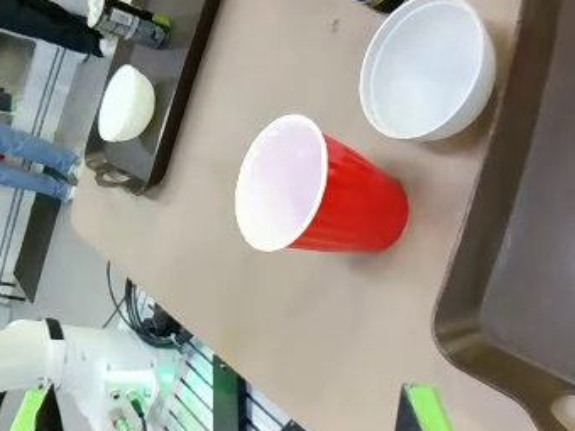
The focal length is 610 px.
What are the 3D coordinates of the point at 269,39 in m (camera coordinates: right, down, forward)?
(-0.017, -0.198, 0.673)

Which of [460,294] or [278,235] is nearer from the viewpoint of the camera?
[460,294]

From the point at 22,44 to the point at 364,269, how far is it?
403.7cm

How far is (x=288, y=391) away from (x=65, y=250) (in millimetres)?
3567

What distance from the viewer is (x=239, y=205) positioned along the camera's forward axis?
46.2 cm

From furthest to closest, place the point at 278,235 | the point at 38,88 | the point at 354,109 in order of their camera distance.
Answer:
the point at 38,88
the point at 354,109
the point at 278,235

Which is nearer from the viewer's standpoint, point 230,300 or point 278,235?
point 278,235

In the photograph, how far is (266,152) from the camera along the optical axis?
0.461 metres

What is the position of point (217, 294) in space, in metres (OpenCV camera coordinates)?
(-0.075, 0.085, 0.652)

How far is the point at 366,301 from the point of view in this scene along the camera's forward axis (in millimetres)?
490

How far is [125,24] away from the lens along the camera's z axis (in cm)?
82.5

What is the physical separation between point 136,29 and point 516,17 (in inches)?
22.93

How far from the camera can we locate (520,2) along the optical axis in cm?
42.4

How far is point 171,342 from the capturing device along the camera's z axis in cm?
96.0

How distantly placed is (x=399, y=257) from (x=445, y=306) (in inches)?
3.16

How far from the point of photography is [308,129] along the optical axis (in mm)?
424

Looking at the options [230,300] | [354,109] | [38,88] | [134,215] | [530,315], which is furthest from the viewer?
[38,88]

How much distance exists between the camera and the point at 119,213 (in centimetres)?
89.5

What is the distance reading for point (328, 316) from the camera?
516 mm

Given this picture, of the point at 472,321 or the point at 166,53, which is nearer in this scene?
the point at 472,321

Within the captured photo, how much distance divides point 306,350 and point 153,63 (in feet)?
1.840

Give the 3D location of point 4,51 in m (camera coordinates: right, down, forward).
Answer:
(-1.916, -1.142, 3.795)

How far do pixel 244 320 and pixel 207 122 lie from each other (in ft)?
0.869
